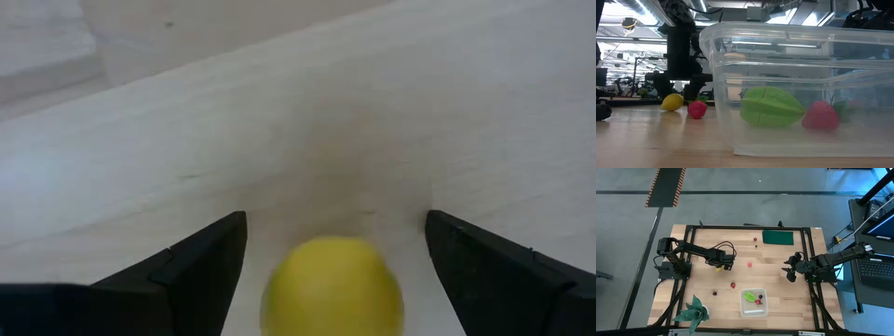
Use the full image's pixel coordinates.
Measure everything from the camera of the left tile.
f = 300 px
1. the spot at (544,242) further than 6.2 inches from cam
no
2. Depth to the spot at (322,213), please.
0.11 metres
